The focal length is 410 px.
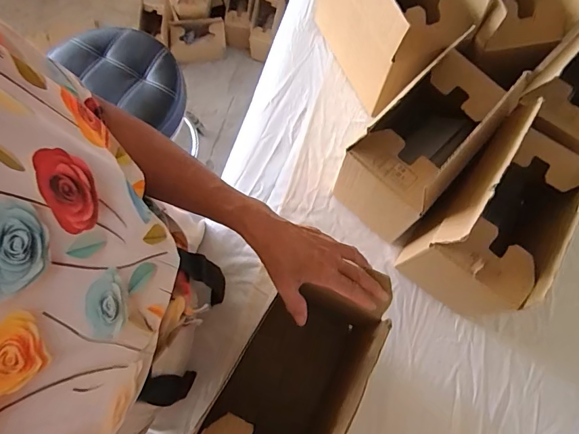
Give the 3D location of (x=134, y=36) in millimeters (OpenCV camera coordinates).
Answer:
(-365, -424, 973)

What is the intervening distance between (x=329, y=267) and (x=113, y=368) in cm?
22.5

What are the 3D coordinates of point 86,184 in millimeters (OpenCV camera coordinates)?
(-128, -21, 261)

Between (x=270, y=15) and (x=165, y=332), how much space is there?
1.339 meters

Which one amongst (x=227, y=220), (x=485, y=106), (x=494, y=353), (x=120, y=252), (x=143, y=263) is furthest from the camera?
(x=494, y=353)

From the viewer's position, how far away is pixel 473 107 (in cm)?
58.6

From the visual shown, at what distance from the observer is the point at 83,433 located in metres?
0.235

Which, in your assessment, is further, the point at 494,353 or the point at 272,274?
the point at 494,353

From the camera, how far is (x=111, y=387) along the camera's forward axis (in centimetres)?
25.7

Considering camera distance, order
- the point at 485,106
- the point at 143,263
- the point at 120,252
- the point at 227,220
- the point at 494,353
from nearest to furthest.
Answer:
the point at 120,252
the point at 143,263
the point at 227,220
the point at 485,106
the point at 494,353

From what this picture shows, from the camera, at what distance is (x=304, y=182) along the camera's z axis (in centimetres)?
72.1

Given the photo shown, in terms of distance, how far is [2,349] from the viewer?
0.194m

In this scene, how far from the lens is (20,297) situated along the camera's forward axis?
0.670ft

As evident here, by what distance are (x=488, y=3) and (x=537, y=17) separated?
9.6 cm

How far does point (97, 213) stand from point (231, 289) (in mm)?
413

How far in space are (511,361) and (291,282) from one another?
0.446 meters

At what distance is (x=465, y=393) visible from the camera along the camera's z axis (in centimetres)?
63.4

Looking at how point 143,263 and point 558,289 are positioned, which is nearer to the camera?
point 143,263

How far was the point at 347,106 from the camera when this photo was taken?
756mm

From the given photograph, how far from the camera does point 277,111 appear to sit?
76.4 cm

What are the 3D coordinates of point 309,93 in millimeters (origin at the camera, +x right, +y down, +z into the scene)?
(37, -229, 768)

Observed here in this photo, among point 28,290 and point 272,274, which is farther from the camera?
point 272,274

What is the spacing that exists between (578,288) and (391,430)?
1.280 feet
